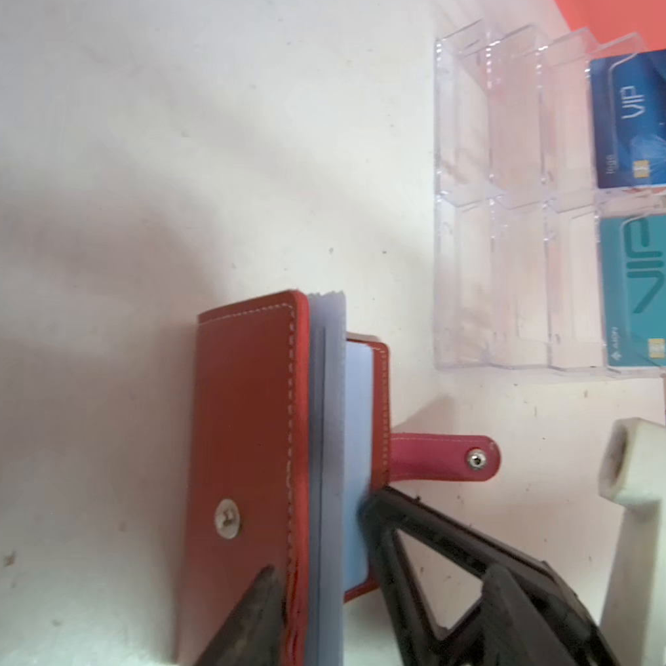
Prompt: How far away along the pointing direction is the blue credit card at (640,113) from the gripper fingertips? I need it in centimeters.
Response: 24.6

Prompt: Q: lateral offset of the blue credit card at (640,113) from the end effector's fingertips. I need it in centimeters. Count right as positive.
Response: +16.2

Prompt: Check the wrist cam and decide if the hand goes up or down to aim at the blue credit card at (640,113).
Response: up

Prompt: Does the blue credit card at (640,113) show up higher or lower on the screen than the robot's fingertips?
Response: higher

